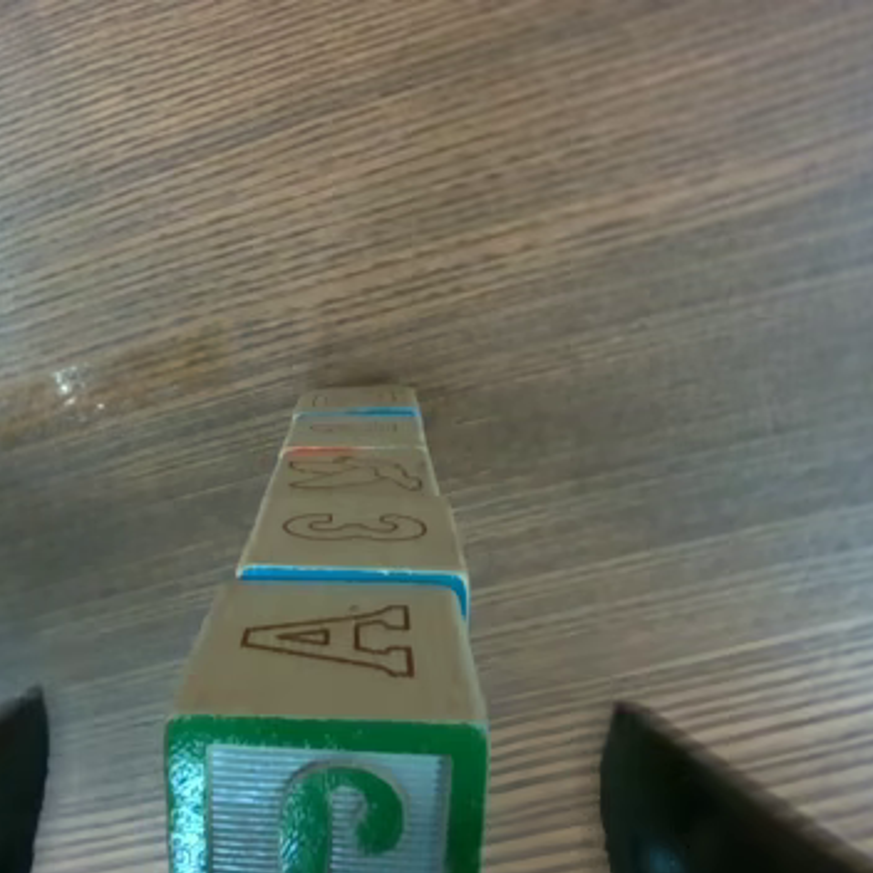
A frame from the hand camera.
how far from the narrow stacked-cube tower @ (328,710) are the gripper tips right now The gap is 1.0 in.
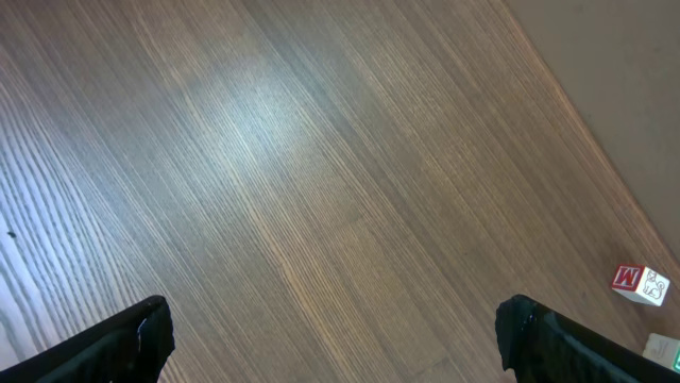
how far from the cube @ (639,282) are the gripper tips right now The gap is 15.8 in.
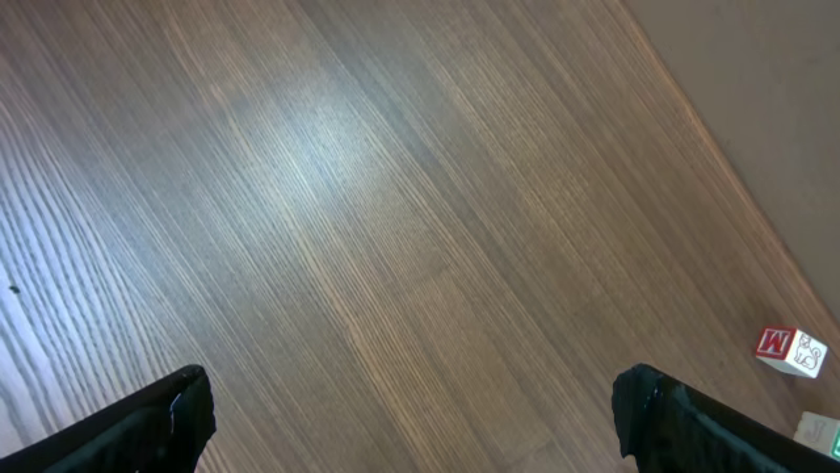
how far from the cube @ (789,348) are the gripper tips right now The gap is 15.8 in.
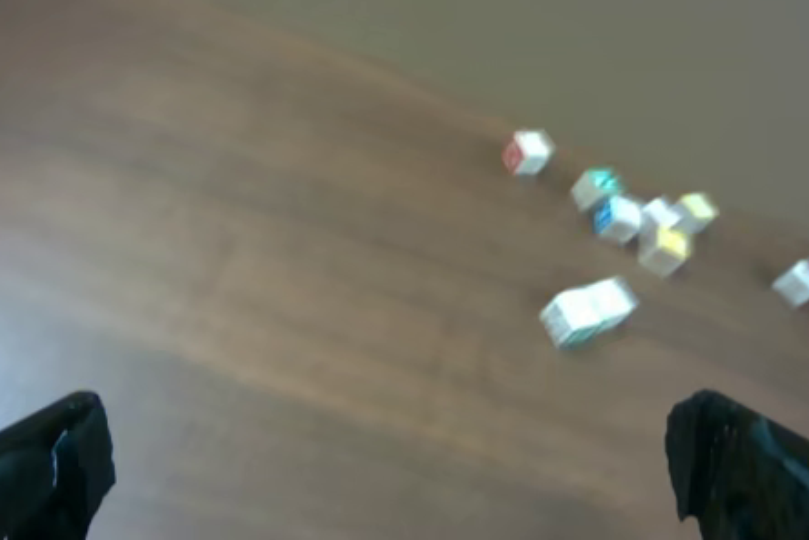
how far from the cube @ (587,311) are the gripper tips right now The gap is 14.7 in.
